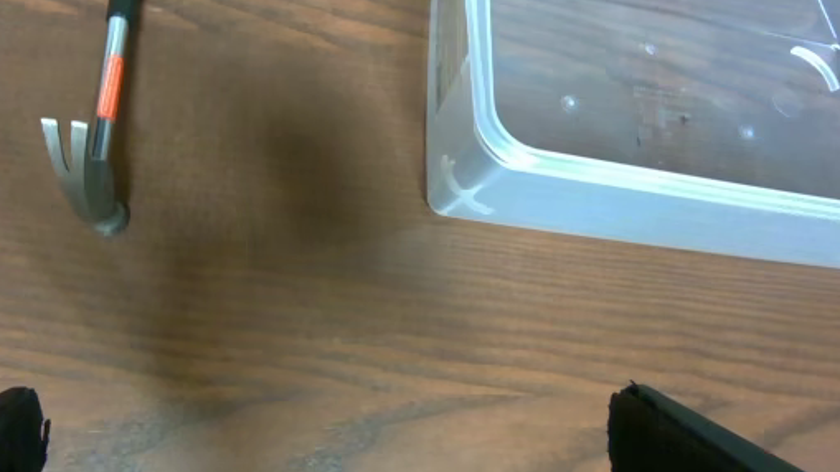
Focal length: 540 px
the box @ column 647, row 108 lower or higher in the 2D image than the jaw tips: higher
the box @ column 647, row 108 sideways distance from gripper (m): right: 0.18
